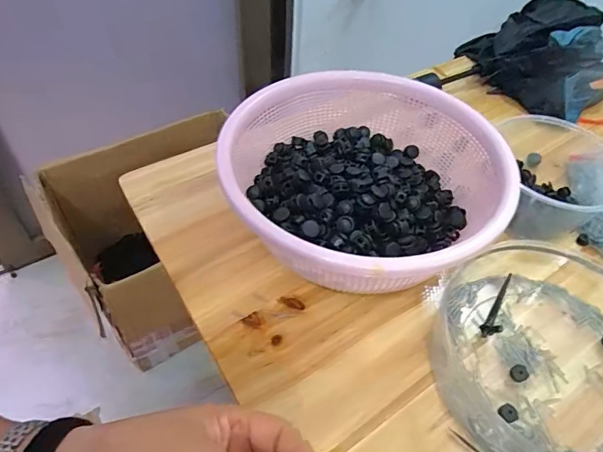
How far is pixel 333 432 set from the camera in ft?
1.173

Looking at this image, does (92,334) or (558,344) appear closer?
(558,344)

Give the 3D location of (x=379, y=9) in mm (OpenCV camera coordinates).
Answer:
(243, -676, 1359)

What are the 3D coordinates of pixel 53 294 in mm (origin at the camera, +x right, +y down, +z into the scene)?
(-678, 185, 1274)

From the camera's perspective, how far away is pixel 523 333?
0.410 m

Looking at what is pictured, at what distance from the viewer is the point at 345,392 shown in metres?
0.377

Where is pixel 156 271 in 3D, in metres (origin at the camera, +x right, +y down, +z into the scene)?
(-0.284, 0.089, 0.903)

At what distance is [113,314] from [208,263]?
1.938ft

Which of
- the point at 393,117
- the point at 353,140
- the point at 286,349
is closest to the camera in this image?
the point at 286,349

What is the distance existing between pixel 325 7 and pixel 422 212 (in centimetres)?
110.8

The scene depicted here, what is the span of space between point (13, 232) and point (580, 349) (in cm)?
134.8

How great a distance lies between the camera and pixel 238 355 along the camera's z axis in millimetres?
396

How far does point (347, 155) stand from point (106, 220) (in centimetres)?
95.2

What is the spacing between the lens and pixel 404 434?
357 millimetres

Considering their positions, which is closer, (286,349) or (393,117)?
(286,349)

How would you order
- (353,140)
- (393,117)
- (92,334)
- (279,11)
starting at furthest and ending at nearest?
(279,11) → (92,334) → (393,117) → (353,140)

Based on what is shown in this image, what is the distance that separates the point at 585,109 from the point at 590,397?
487 mm

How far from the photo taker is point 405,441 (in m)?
0.353

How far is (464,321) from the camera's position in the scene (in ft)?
1.369

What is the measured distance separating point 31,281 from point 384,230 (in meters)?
1.220

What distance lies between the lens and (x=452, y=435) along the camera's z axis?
0.356 m

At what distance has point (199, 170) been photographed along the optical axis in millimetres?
546

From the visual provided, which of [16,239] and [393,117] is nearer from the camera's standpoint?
[393,117]
